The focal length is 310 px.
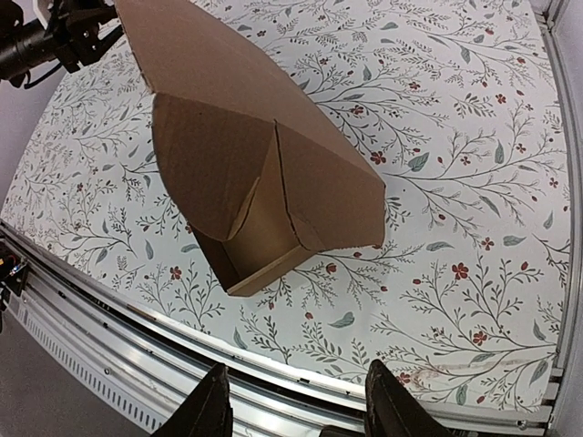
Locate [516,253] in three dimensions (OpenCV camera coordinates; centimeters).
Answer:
(25.3, 4.2, 28.6)

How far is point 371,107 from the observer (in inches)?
14.97

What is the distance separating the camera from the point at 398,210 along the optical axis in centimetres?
33.4

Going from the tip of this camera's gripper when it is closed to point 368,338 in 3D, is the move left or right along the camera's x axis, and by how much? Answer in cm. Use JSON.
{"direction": "right", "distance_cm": 7.8}

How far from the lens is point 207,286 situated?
1.183ft

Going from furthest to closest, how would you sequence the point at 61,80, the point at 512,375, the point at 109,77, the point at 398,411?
the point at 61,80 > the point at 109,77 > the point at 512,375 > the point at 398,411

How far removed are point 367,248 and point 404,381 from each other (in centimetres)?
15.2

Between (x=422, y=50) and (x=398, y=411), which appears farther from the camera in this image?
(x=422, y=50)

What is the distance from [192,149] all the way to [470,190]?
324mm

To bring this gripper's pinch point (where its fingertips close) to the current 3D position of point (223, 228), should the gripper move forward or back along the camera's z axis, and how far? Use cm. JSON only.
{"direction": "forward", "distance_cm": 3.2}

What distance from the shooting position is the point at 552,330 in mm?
249

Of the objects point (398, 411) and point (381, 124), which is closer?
point (398, 411)

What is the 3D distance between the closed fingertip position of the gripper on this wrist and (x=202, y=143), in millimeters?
87

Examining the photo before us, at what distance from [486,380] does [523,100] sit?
366mm

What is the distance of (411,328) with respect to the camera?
11.61 inches

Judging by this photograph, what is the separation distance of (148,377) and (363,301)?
29.1 centimetres

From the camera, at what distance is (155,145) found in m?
0.094

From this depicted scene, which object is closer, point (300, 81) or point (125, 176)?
point (300, 81)

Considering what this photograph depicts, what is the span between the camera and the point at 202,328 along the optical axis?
347 mm

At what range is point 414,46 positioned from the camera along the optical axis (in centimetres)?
39.6

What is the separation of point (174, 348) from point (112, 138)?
381mm

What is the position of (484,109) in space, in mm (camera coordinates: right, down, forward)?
(255, -142, 343)

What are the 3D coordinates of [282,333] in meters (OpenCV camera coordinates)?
(-0.011, 0.128, 0.324)

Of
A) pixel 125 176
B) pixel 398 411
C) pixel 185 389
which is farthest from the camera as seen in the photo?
pixel 125 176

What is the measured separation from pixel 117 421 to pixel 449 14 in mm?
826

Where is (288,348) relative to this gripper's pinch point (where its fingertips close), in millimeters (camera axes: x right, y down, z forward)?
(-6, 91, 225)

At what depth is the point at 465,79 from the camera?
1.185 feet
